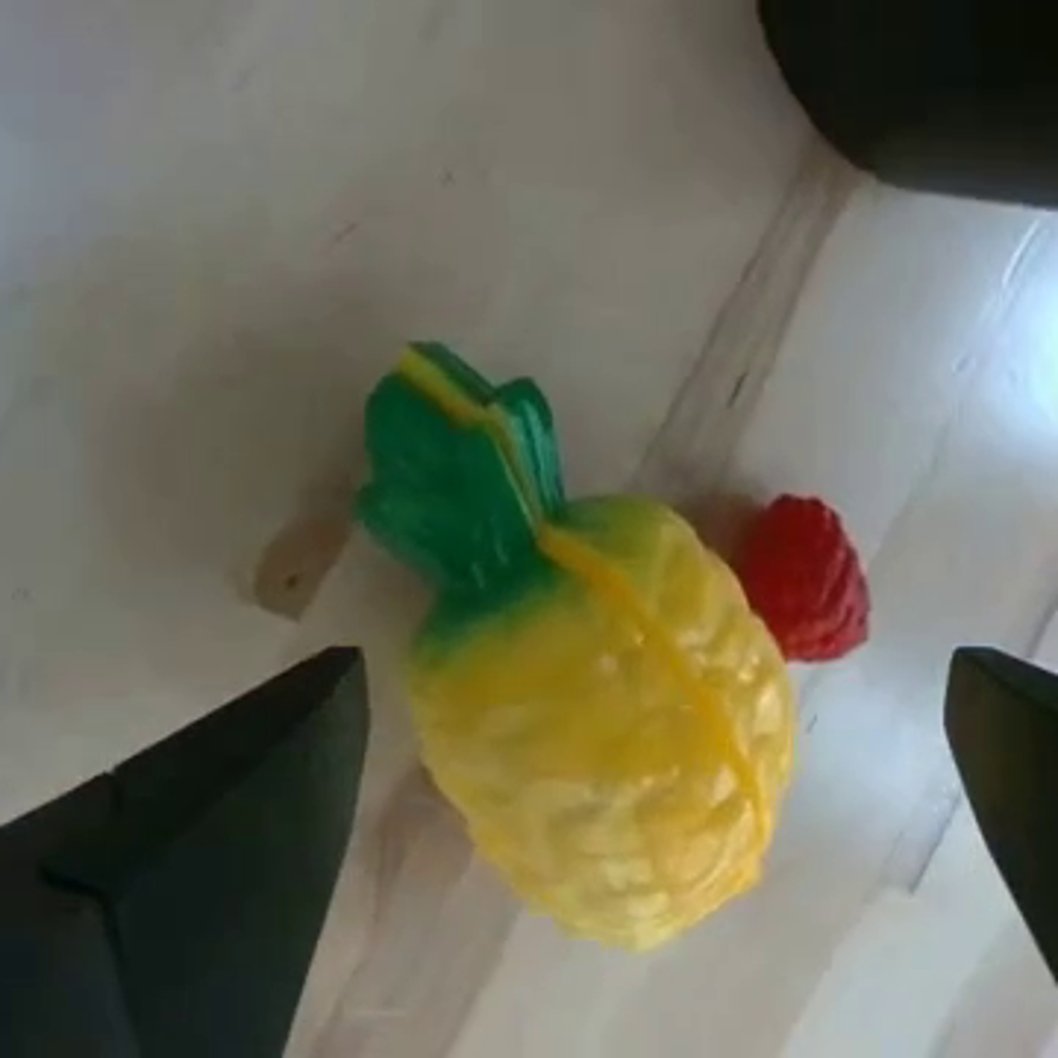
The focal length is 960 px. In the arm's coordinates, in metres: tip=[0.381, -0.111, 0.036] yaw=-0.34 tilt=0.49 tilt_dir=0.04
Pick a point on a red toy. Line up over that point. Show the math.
Red toy: at (797, 562)
Going straight down, the gripper lands at: (670, 678)
Error right in the picture ≈ 0.042 m
Error up in the picture ≈ 0.003 m
Picture right, in the arm's axes = (cos(yaw), sin(yaw)) = (cos(-0.34), sin(-0.34)) = (0.943, -0.333)
Picture up, in the arm's axes = (-sin(yaw), cos(yaw)) = (0.333, 0.943)
Move = error right * picture right + error up * picture up = 0.042 * (0.943, -0.333) + 0.003 * (0.333, 0.943) = (0.041, -0.011) m
Target = tip + move = (0.381, -0.111) + (0.041, -0.011) = (0.422, -0.122) m
Distance to move = sqrt(0.041^2 + (-0.011)^2) = 0.042 m
Lined up to begin with (within 0.02 m)? 0.042 >= 0.02, so no
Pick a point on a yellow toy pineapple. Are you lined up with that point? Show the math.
Yellow toy pineapple: at (603, 695)
Going straight down, the gripper lands at: (670, 678)
Error right in the picture ≈ -0.007 m
Error up in the picture ≈ -0.001 m
Picture right, in the arm's axes = (cos(yaw), sin(yaw)) = (cos(-0.34), sin(-0.34)) = (0.943, -0.333)
Picture up, in the arm's axes = (-sin(yaw), cos(yaw)) = (0.333, 0.943)
Move = error right * picture right + error up * picture up = -0.007 * (0.943, -0.333) + (-0.001) * (0.333, 0.943) = (-0.007, 0.001) m
Target = tip + move = (0.381, -0.111) + (-0.007, 0.001) = (0.374, -0.110) m
Distance to move = sqrt((-0.007)^2 + 0.001^2) = 0.007 m
Lined up (within 0.02 m)? 0.007 < 0.02, so yes
